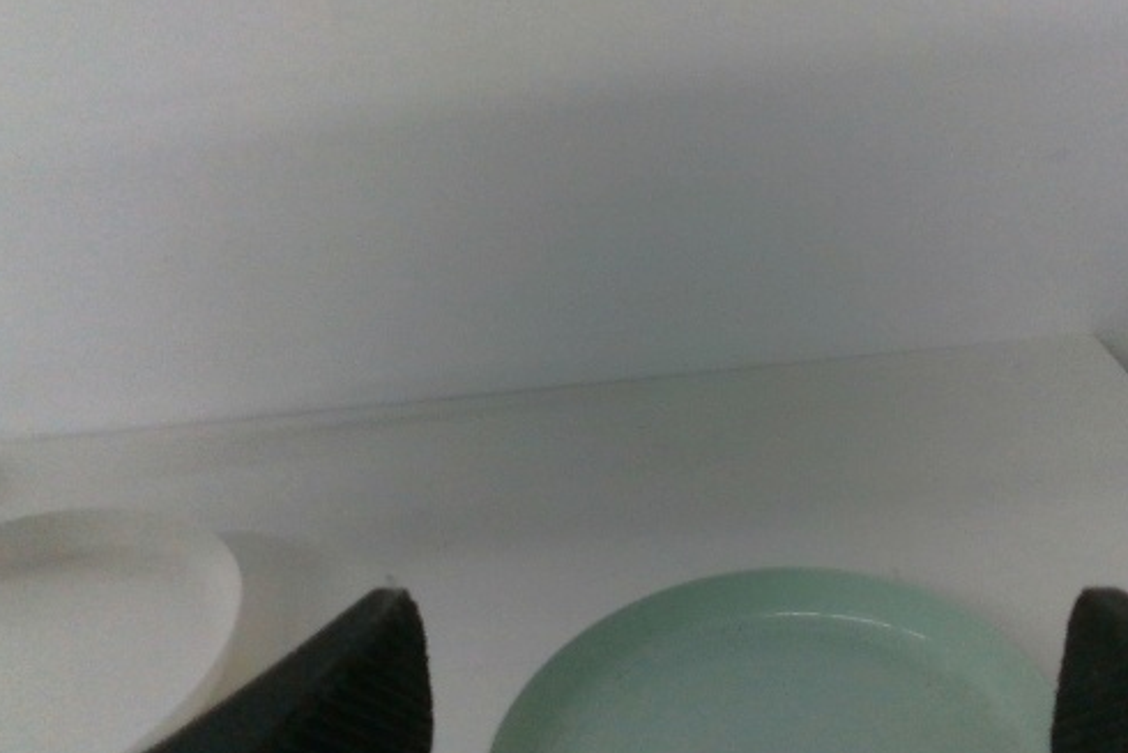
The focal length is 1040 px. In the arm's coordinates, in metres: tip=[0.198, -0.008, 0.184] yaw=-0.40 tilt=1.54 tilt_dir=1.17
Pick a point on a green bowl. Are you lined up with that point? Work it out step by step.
Green bowl: at (772, 687)
Going straight down, the gripper lands: below the picture
Gap right in the picture ≈ 0.003 m
Gap up in the picture ≈ 0.215 m
Picture right, in the arm's axes = (cos(yaw), sin(yaw)) = (cos(-0.40), sin(-0.40)) = (0.921, -0.389)
Picture up, in the arm's axes = (-sin(yaw), cos(yaw)) = (0.389, 0.921)
Move = gap right · picture right + gap up · picture up = 0.003 · (0.921, -0.389) + 0.215 · (0.389, 0.921) = (0.086, 0.197) m
New position = tip + move = (0.198, -0.008) + (0.086, 0.197) = (0.284, 0.189) m
Length of the move = √(0.086² + 0.197²) = 0.215 m
Lined up (within 0.02 m)? 0.215 ≥ 0.02, so no
